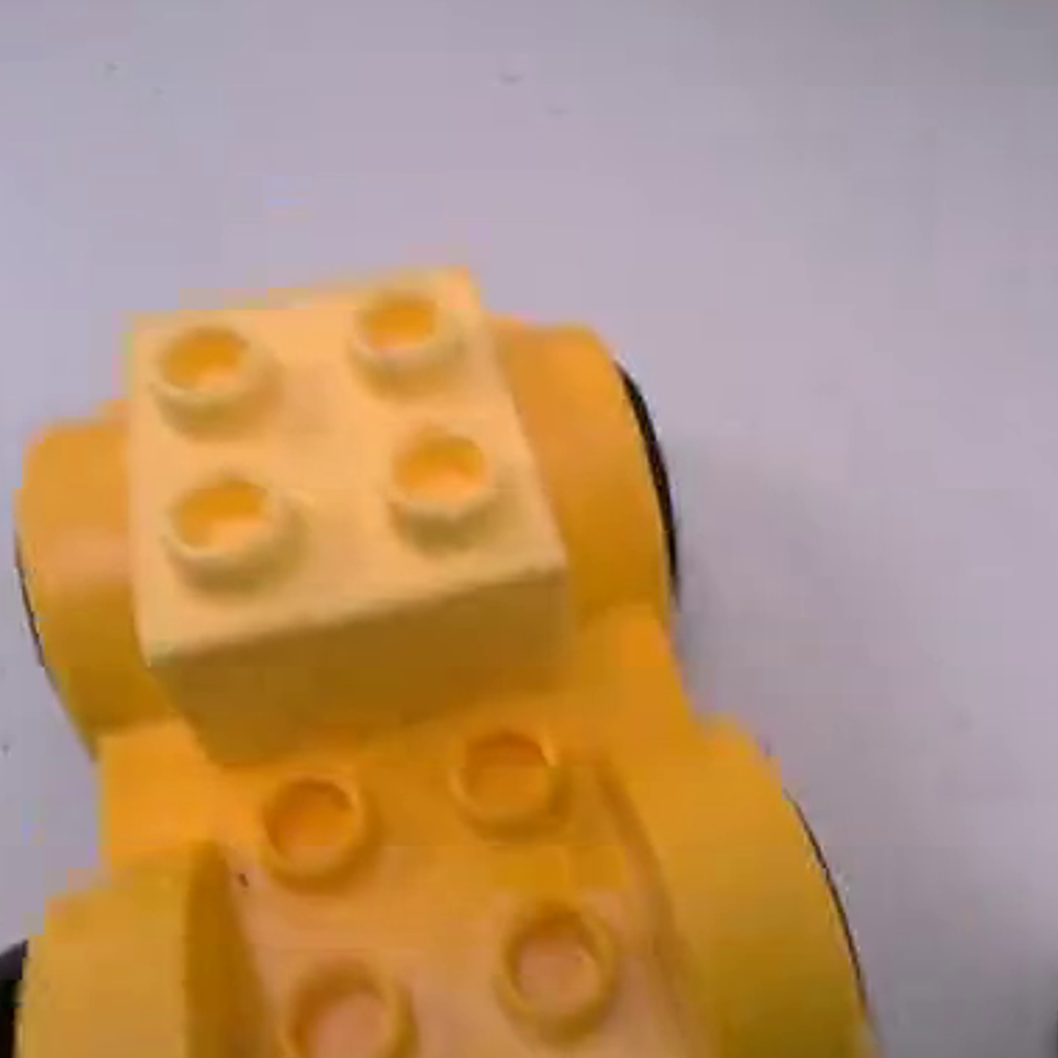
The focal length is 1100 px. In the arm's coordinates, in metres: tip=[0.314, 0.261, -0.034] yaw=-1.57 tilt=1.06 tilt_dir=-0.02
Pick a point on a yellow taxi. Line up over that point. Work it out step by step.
Yellow taxi: pixel (456, 886)
Spot straight below the gripper: (592, 991)
Offset right in the picture ≈ -0.010 m
Offset up in the picture ≈ 0.004 m
Picture right, in the arm's axes = (cos(yaw), sin(yaw)) = (cos(-1.57), sin(-1.57)) = (0.001, -1.000)
Picture up, in the arm's axes = (-sin(yaw), cos(yaw)) = (1.000, 0.001)
Move = offset right * picture right + offset up * picture up = -0.010 * (0.001, -1.000) + 0.004 * (1.000, 0.001) = (0.004, 0.010) m
New position = tip + move = (0.314, 0.261) + (0.004, 0.010) = (0.318, 0.271) m
Length of the move = sqrt(0.004^2 + 0.010^2) = 0.011 m
Already lined up (within 0.02 m)? 0.011 < 0.02, so yes
